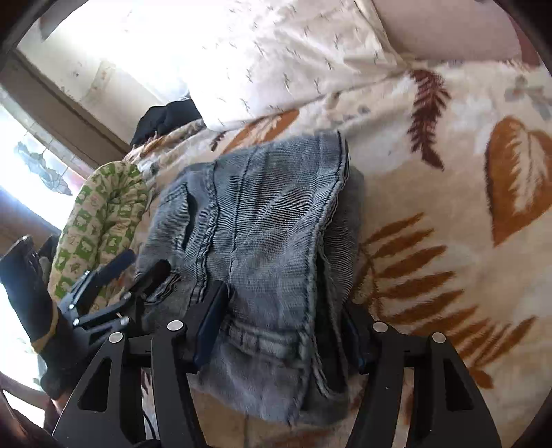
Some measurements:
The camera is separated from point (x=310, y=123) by 24.6 centimeters.
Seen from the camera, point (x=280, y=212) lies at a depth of 11.7 centimeters.
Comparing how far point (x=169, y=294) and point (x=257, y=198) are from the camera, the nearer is point (x=257, y=198).
